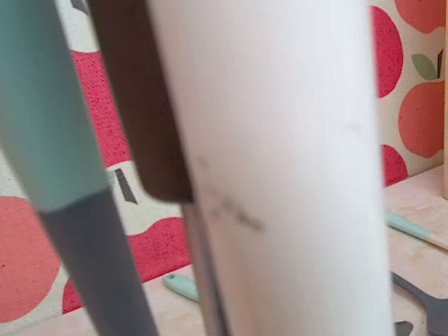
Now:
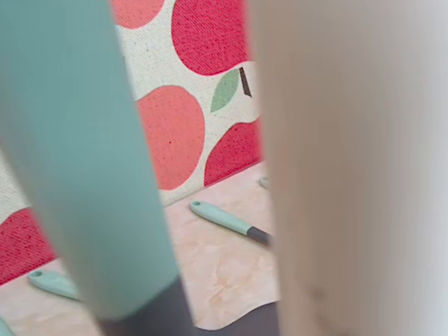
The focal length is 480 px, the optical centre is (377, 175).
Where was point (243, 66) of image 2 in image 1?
hidden
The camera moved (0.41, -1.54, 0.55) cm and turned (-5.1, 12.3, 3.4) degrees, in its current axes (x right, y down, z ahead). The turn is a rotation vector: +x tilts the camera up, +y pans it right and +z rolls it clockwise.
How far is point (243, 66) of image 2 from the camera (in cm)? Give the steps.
Match in image 1: hidden, so can't triangulate
Depth by eye ≈ 68.5 cm
